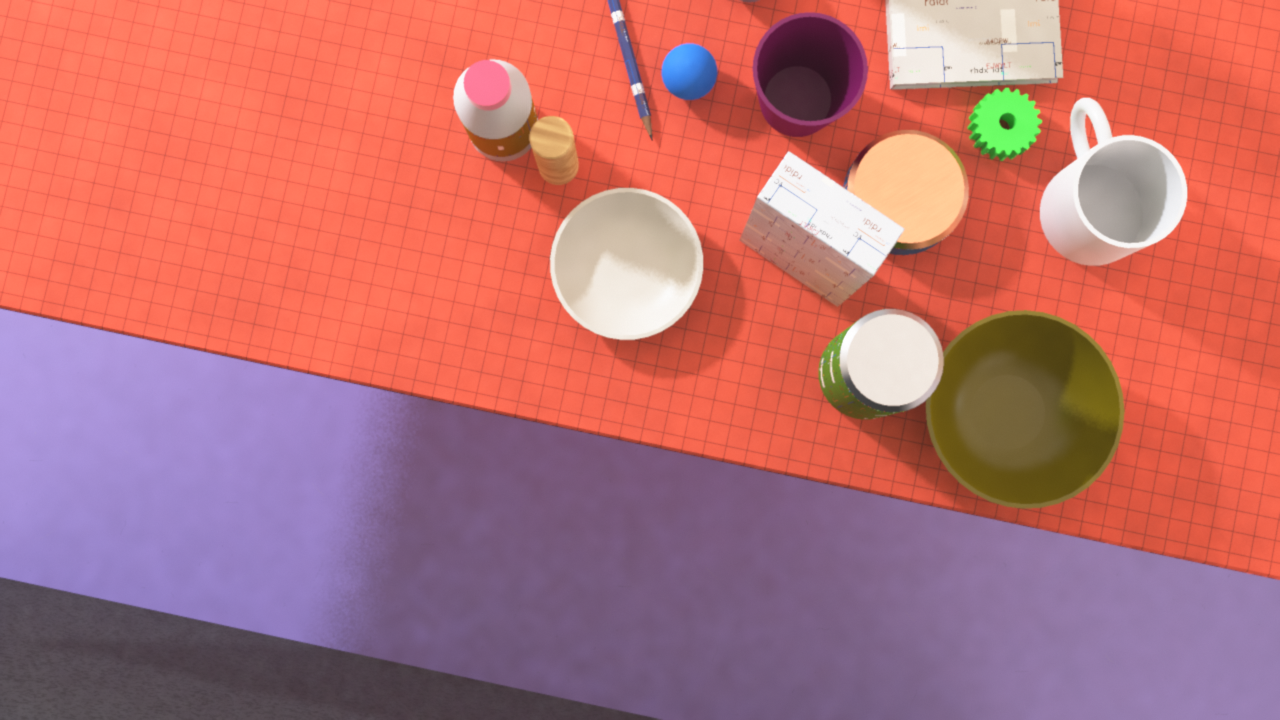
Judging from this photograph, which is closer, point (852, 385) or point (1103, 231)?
point (852, 385)

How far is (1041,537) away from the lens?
5.789 ft

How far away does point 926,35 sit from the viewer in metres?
1.07

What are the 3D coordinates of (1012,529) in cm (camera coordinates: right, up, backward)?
(44.2, -20.1, -176.5)

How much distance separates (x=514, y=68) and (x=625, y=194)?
4.78 inches

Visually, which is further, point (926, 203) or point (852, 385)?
point (926, 203)

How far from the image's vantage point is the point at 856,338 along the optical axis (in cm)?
94.3

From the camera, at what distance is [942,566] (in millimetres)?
1762

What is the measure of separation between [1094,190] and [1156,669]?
884 millimetres

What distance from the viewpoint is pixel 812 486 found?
1.77 meters

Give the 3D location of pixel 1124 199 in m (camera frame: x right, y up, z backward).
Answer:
(0.348, 0.115, -1.070)

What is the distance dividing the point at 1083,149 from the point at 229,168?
610 millimetres

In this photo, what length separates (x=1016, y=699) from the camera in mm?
1749

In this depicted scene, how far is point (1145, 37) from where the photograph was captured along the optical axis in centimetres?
108.3

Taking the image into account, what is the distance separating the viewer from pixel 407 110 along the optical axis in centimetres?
107.9

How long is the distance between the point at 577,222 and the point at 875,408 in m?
0.26

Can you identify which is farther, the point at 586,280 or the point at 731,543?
the point at 731,543
